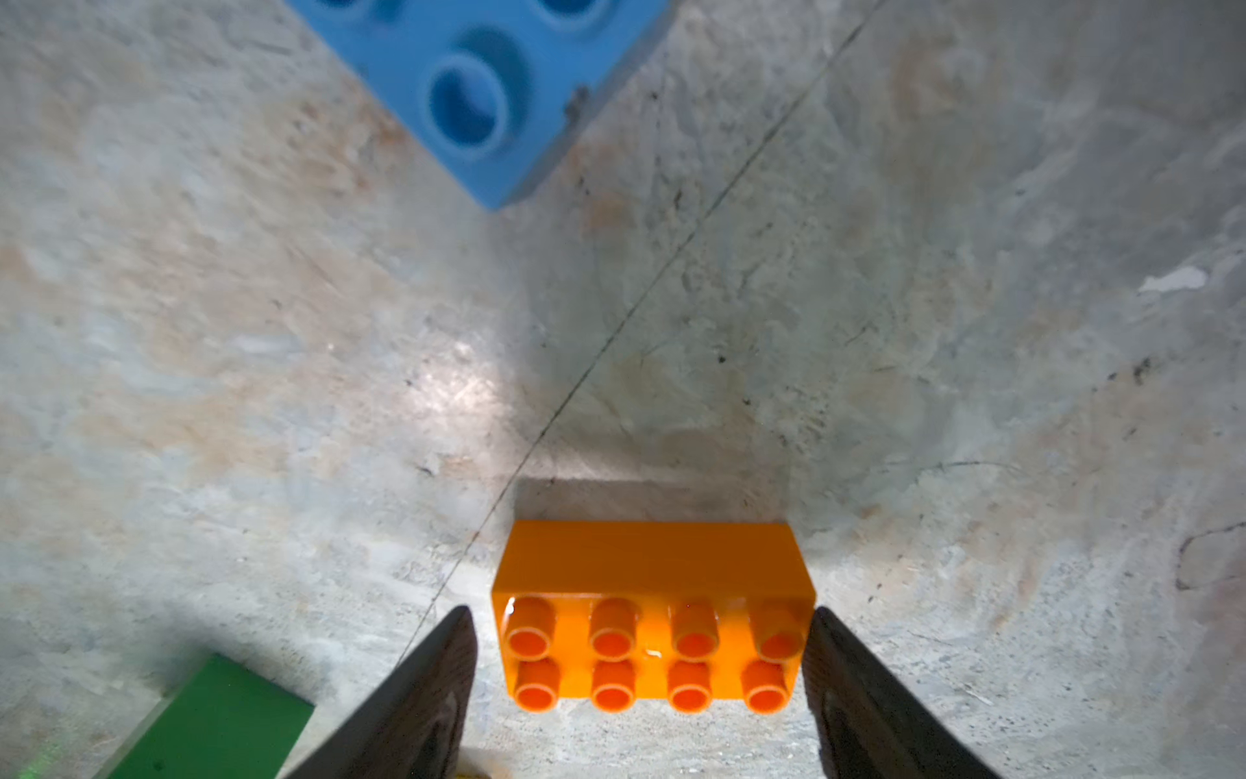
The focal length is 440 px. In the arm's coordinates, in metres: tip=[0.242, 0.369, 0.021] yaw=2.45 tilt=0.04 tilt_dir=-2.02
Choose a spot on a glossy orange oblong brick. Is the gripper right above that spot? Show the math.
Glossy orange oblong brick: pixel (642, 588)
Going straight down, the gripper lands at: (637, 634)
Error right in the picture ≈ 0.001 m
Error up in the picture ≈ 0.016 m
Picture right, in the arm's axes = (cos(yaw), sin(yaw)) = (cos(2.45), sin(2.45)) = (-0.770, 0.638)
Picture up, in the arm's axes = (-sin(yaw), cos(yaw)) = (-0.638, -0.770)
Move = error right * picture right + error up * picture up = 0.001 * (-0.770, 0.638) + 0.016 * (-0.638, -0.770) = (-0.011, -0.012) m
Target = tip + move = (0.242, 0.369) + (-0.011, -0.012) = (0.231, 0.357) m
Length of the move = sqrt((-0.011)^2 + (-0.012)^2) = 0.016 m
Lined up (within 0.02 m)? 0.016 < 0.02, so yes
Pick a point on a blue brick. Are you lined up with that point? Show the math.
Blue brick: pixel (495, 76)
Going straight down, the gripper lands at: (637, 634)
Error right in the picture ≈ -0.015 m
Error up in the picture ≈ 0.094 m
Picture right, in the arm's axes = (cos(yaw), sin(yaw)) = (cos(2.45), sin(2.45)) = (-0.770, 0.638)
Picture up, in the arm's axes = (-sin(yaw), cos(yaw)) = (-0.638, -0.770)
Move = error right * picture right + error up * picture up = -0.015 * (-0.770, 0.638) + 0.094 * (-0.638, -0.770) = (-0.048, -0.082) m
Target = tip + move = (0.242, 0.369) + (-0.048, -0.082) = (0.194, 0.287) m
Length of the move = sqrt((-0.048)^2 + (-0.082)^2) = 0.095 m
Lined up (within 0.02 m)? 0.095 >= 0.02, so no
